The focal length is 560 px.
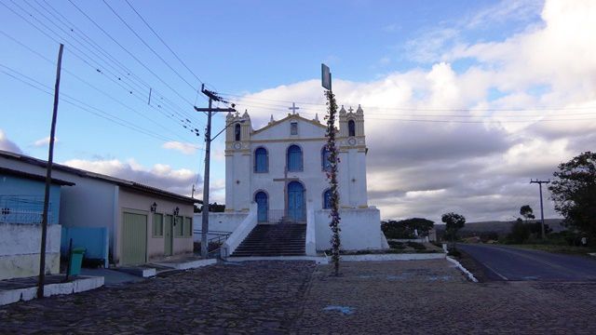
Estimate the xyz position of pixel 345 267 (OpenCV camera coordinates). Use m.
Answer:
(2.02, 4.22, 23.42)

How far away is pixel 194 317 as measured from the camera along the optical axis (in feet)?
34.3

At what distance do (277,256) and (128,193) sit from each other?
30.9ft

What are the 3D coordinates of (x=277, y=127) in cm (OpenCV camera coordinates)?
(-152, -294, 4031)

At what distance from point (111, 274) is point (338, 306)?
27.4ft

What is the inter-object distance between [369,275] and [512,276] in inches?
193

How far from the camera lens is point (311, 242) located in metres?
28.3

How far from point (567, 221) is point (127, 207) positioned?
27.5m

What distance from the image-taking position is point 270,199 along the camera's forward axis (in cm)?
3916

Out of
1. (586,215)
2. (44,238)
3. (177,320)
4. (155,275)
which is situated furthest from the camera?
(586,215)

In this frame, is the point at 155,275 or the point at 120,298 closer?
the point at 120,298

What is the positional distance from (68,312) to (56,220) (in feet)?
27.1

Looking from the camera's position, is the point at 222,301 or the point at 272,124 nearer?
the point at 222,301

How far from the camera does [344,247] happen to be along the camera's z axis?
3406cm

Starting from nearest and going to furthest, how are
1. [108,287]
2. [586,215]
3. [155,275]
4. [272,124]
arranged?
[108,287] < [155,275] < [586,215] < [272,124]

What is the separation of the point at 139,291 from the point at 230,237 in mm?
15416

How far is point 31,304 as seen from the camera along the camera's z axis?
1115 cm

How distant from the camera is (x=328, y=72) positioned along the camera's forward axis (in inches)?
812

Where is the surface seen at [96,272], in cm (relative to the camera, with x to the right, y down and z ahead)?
(-632, 328, 1741)

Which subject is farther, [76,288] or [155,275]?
[155,275]

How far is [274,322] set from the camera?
10336 millimetres

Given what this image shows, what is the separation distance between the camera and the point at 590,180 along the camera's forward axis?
33.9 meters

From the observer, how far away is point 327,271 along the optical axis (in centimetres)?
2164
